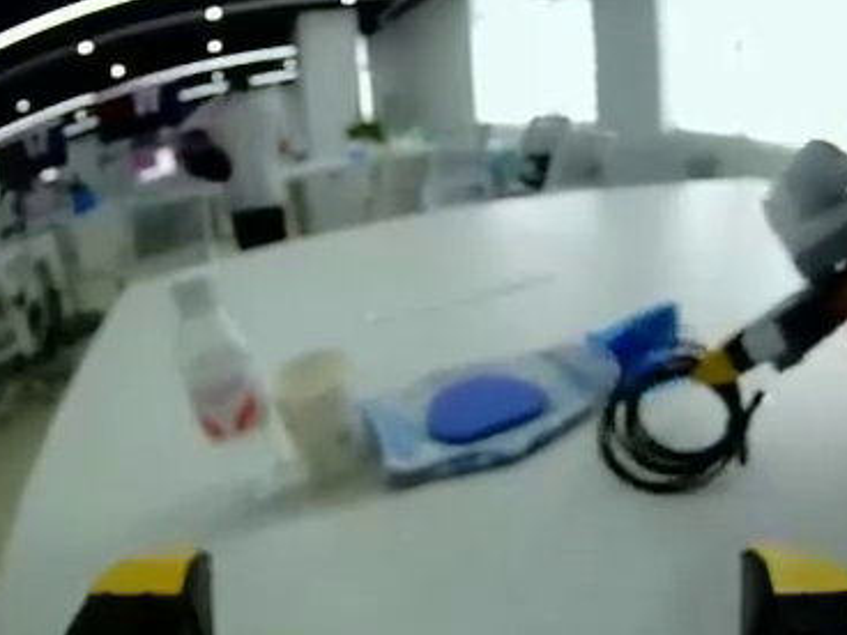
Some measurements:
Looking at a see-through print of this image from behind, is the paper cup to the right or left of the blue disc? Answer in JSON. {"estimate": "right"}
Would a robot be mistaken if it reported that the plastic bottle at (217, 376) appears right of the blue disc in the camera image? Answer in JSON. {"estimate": "yes"}
